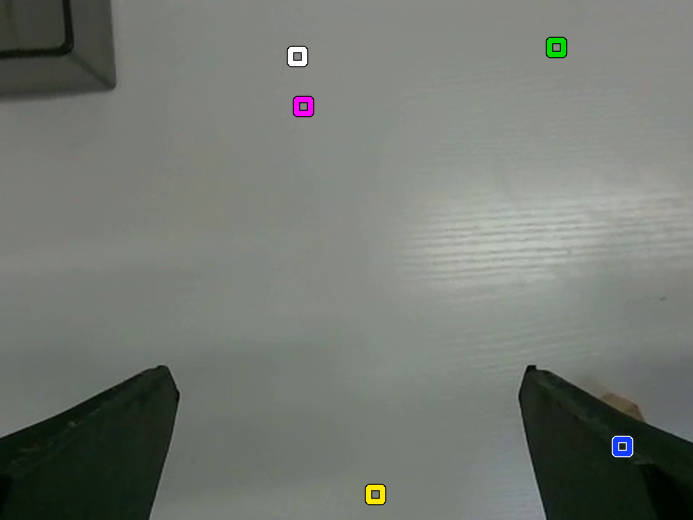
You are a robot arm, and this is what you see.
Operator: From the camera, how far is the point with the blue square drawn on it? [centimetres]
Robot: 8.7 centimetres
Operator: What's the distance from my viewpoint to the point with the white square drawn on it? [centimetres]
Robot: 33.3 centimetres
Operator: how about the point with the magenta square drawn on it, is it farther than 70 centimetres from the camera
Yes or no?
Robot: no
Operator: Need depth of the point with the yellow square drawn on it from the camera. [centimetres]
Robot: 32.8 centimetres
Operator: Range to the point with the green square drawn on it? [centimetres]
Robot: 33.5 centimetres
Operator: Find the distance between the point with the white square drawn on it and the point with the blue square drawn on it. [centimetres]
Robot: 28.9 centimetres
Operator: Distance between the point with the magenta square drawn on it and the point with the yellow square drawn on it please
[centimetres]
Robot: 21.6 centimetres
